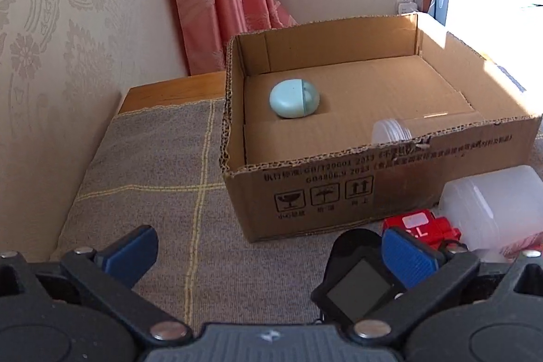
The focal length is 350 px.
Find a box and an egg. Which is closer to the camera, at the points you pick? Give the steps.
Box: at (314, 173), depth ≈ 21.8 cm
Egg: at (296, 97), depth ≈ 34.3 cm
Depths: 21.8 < 34.3
Closer: box
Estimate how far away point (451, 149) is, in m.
0.220
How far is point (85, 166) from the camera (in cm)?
36.7
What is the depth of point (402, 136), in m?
0.237
